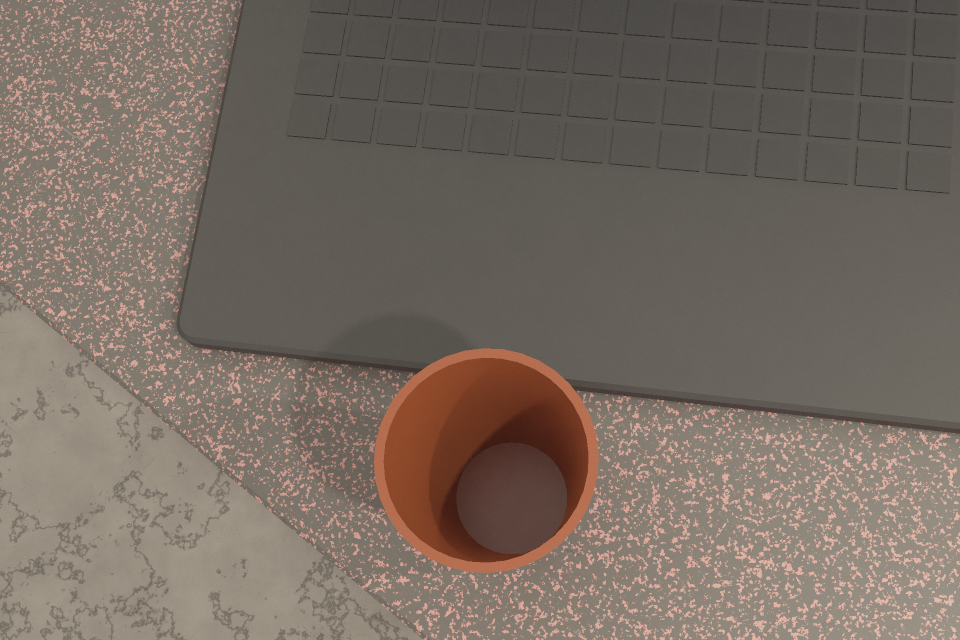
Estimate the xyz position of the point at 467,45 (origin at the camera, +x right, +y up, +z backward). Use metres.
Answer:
(-0.005, 0.113, -0.513)

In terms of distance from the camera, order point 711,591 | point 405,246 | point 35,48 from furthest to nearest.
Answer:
1. point 35,48
2. point 405,246
3. point 711,591

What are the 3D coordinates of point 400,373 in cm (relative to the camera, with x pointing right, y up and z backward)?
(-3.2, -2.1, -49.3)

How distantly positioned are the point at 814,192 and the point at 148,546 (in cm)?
90.5

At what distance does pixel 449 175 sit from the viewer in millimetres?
500

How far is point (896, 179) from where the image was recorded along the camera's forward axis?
0.478m

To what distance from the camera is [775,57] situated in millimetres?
497

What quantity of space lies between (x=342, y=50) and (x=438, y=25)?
42 mm

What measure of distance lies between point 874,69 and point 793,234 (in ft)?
0.250

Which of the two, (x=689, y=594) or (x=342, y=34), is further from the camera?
(x=342, y=34)

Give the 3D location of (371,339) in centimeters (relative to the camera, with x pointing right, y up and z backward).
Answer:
(-4.2, -0.8, -48.5)

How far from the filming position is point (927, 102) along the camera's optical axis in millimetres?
486

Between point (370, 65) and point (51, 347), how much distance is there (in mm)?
874

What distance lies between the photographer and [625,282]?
0.480 meters

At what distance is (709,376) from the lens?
467mm

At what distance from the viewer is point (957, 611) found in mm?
447

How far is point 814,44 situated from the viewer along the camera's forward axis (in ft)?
1.633

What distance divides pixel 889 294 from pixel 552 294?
12.7 centimetres

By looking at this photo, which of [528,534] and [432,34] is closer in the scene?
[528,534]

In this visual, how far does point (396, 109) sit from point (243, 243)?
0.083 m

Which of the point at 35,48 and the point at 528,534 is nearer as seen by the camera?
the point at 528,534

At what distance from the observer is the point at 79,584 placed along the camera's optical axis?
121.3 cm

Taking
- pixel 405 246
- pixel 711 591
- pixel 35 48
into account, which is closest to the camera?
pixel 711 591
